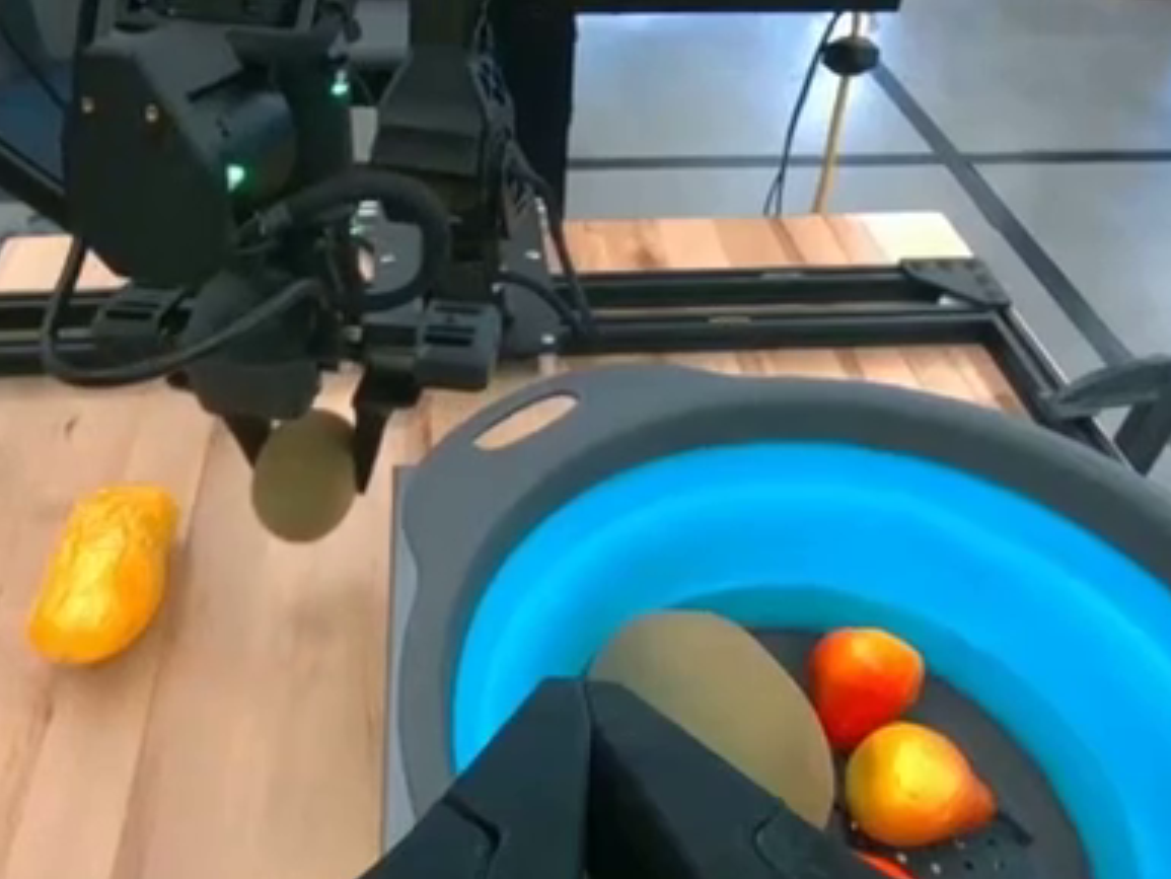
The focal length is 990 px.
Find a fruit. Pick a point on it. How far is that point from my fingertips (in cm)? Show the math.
Where the fingertips would meet: at (598, 713), depth ≈ 10.9 cm
Fruit: at (920, 798), depth ≈ 25.4 cm
Ahead = object depth - fingertip depth = 25.4 - 10.9 = 14.5 cm
Right of the fingertips ≈ 9.8 cm
Down from the fingertips ≈ 4.7 cm
Total distance = sqrt(ahead^2 + right^2 + down^2) = sqrt(14.5^2 + 9.8^2 + 4.7^2) = 18.1 cm
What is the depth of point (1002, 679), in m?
0.268
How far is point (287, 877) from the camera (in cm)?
41.5
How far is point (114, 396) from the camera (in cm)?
63.6
